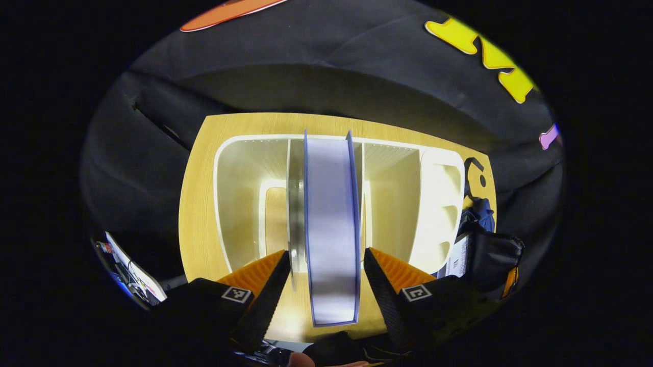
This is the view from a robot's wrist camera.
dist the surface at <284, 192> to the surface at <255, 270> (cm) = 21.6
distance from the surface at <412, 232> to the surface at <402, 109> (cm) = 30.0
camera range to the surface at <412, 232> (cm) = 18.5
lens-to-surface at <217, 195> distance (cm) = 14.0
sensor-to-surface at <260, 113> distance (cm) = 34.3
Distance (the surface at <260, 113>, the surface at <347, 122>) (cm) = 21.7
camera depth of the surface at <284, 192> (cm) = 30.7
